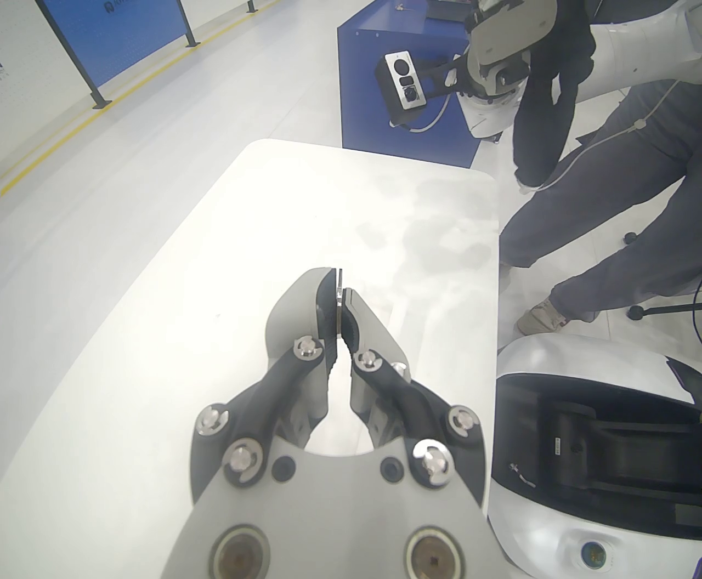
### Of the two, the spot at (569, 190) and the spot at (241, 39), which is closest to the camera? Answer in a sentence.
When the spot at (569, 190) and the spot at (241, 39) are compared by distance to the camera, the closer is the spot at (569, 190).

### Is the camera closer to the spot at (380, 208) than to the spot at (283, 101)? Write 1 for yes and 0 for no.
1

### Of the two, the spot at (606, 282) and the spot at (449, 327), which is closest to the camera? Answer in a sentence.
Out of the spot at (606, 282) and the spot at (449, 327), closest to the camera is the spot at (449, 327).

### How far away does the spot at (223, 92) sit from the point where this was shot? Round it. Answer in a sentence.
As far as I can tell, the spot at (223, 92) is 88 in from the camera.

